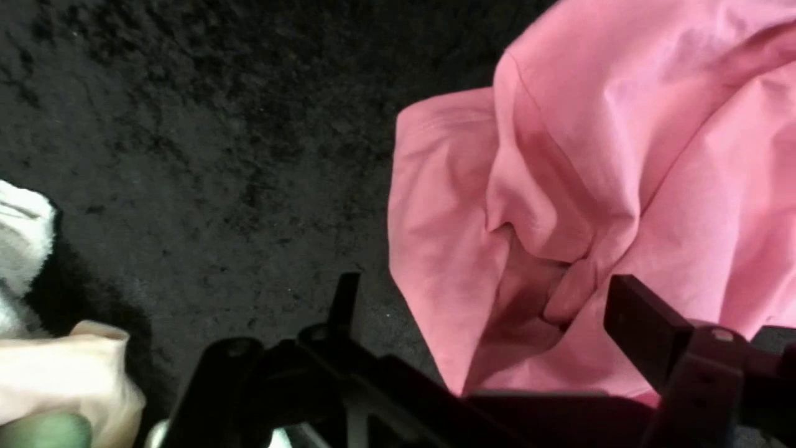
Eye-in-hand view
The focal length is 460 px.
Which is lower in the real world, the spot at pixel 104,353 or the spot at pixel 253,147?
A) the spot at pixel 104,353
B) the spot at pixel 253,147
B
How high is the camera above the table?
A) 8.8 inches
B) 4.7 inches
A
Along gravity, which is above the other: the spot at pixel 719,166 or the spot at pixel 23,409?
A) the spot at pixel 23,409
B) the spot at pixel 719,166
A
